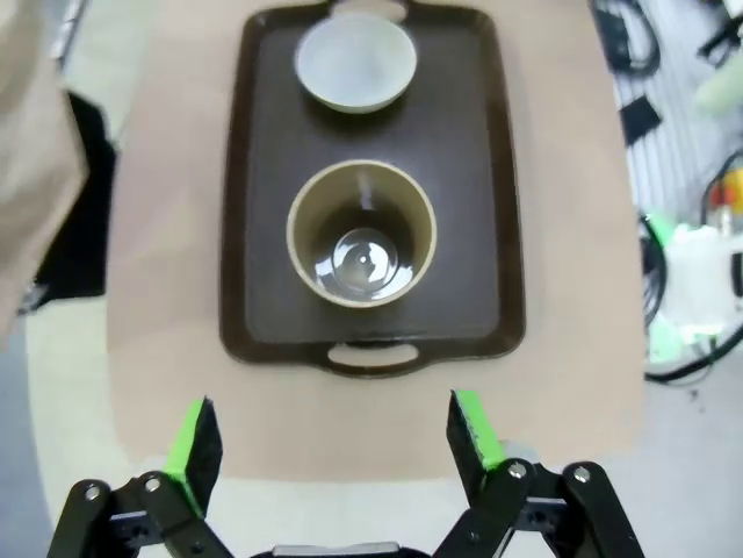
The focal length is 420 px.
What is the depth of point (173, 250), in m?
0.41
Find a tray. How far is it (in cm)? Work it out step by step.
Position in the image: (445, 133)
Edges: (224, 188), (516, 188)
Size in pixels = 516 - 224 = 292 px
Actual size ≈ 28.6 cm
Depth = focal length * actual size / size in pixels = 420 * 28.6 / 292 = 41.1 cm
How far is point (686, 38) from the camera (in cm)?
57.9
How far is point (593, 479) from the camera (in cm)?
8.7
